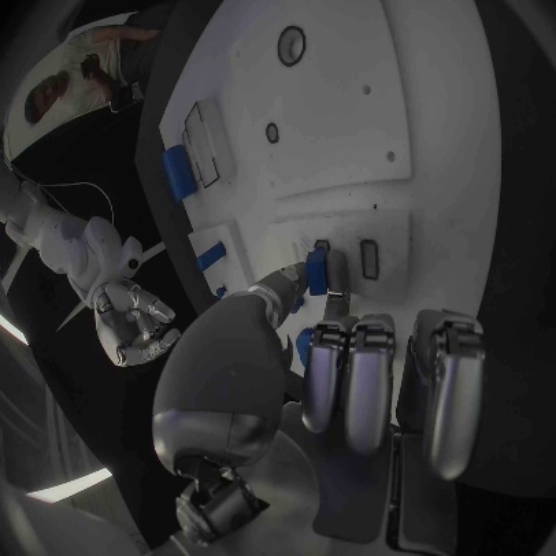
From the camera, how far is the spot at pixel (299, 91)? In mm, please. Roughly 95 mm from the viewpoint.
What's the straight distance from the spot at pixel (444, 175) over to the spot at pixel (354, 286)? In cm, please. About 8.8 cm apart.
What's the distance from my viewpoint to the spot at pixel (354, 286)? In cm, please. Its depth is about 13.4 cm.
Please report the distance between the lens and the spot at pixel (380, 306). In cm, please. 13.2 cm, roughly.
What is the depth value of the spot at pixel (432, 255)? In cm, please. It's 8.9 cm away.
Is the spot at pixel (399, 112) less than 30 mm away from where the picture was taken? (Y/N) N.
